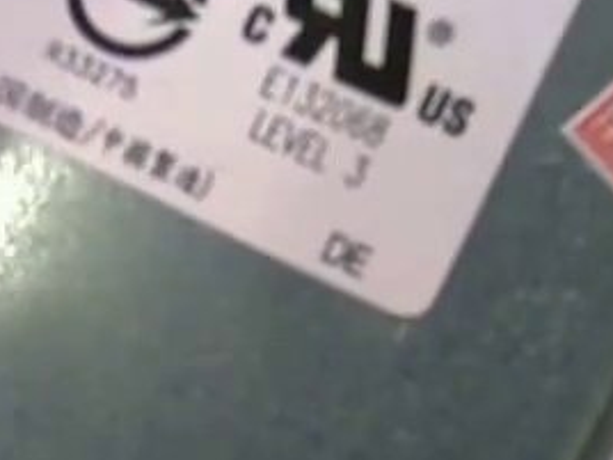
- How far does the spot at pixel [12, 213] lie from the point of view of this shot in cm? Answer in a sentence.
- I'd estimate 3.7 centimeters.
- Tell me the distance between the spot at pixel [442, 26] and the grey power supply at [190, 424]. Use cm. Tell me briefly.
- Straight line: 1.9 centimeters.
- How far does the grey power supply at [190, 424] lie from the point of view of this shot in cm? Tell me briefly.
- Estimated at 3.6 centimeters.
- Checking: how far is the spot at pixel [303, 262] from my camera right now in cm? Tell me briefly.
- Close to 3.7 centimeters.
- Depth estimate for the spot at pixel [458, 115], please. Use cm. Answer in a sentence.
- The camera is 3.9 centimeters from the spot at pixel [458, 115].
